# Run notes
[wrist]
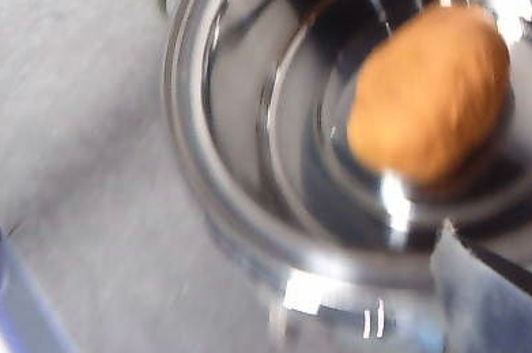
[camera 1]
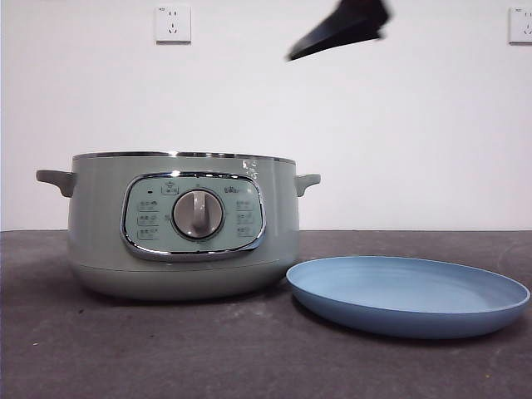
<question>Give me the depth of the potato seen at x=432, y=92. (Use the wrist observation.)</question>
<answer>10.9 inches</answer>
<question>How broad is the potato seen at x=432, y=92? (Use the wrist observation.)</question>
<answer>3.5 inches</answer>
